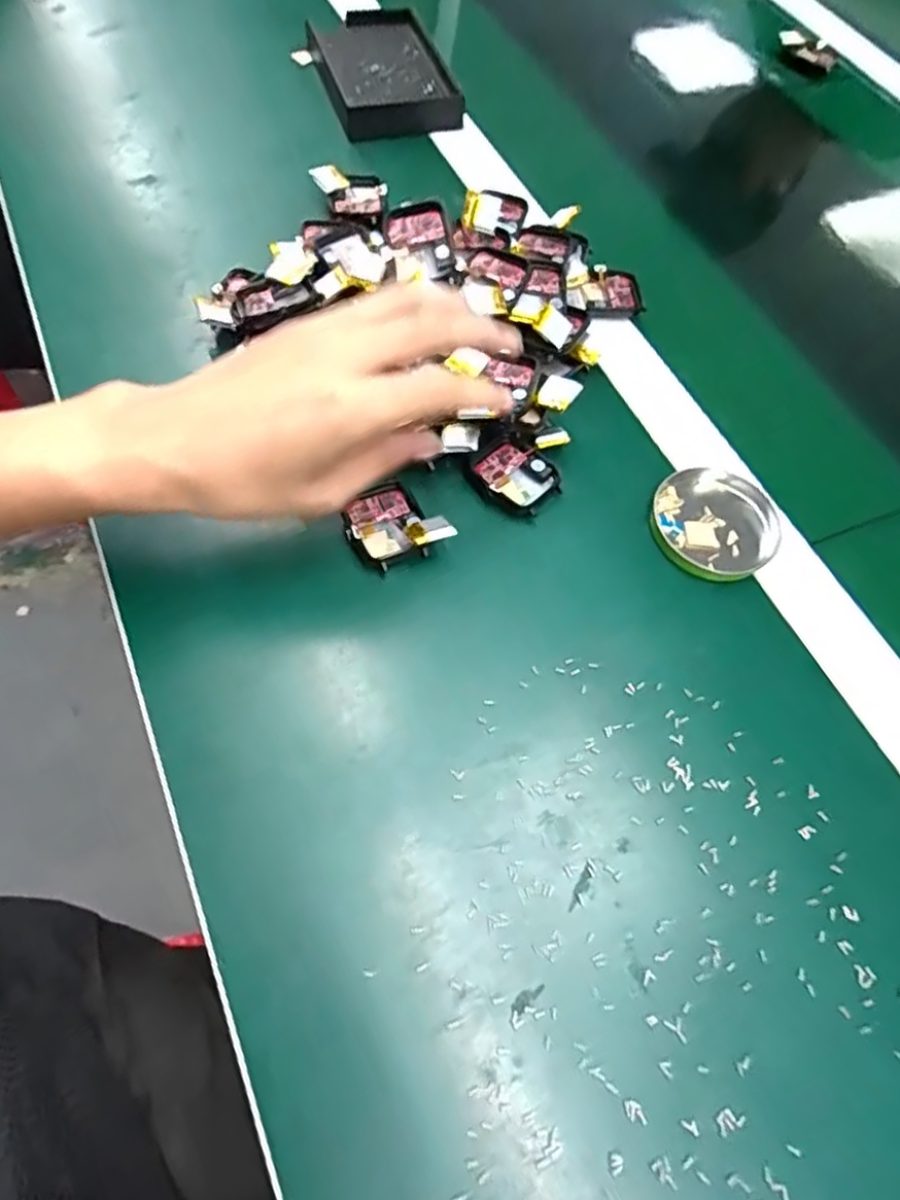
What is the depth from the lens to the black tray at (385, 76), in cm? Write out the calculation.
Edge pixels: (307, 24), (461, 126)
Physical size across the line of sight ≈ 14.6 cm
Apparent size = √((461 − 307)² + (126 − 24)²) = 185 px
Focal length ≈ 690 px
Depth = focal length × physical size ÷ apparent size = 690 × 14.6 ÷ 185 = 54.5 cm
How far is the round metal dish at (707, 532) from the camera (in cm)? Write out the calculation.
Edge pixels: (649, 525), (779, 525)
Physical size across the line of sight ≈ 6.8 cm
Apparent size = 779 − 649 = 130 px
Depth = focal length × physical size ÷ apparent size = 690 × 6.8 ÷ 130 = 36.1 cm
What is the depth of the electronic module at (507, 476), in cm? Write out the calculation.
Edge pixels: (479, 450), (534, 513)
Physical size across the line of sight ≈ 4.5 cm
Apparent size = √((534 − 479)² + (513 − 450)²) = 84 px
Depth = focal length × physical size ÷ apparent size = 690 × 4.5 ÷ 84 = 37.0 cm
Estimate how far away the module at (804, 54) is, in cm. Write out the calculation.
Edge pixels: (778, 37), (834, 68)
Physical size across the line of sight ≈ 6.0 cm
Apparent size = √((834 − 778)² + (68 − 37)²) = 64 px
Depth = focal length × physical size ÷ apparent size = 690 × 6.0 ÷ 64 = 64.7 cm
